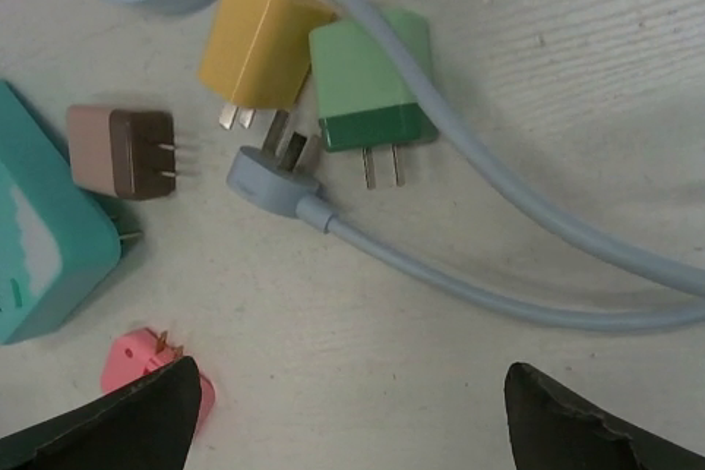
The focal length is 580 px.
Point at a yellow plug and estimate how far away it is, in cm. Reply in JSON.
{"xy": [255, 62], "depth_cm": 20.4}
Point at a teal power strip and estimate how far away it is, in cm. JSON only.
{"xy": [41, 242], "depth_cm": 27.1}
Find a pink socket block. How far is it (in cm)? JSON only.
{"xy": [142, 352], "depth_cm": 31.6}
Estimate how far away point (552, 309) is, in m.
0.228
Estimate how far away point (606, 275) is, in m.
0.215
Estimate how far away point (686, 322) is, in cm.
20.7
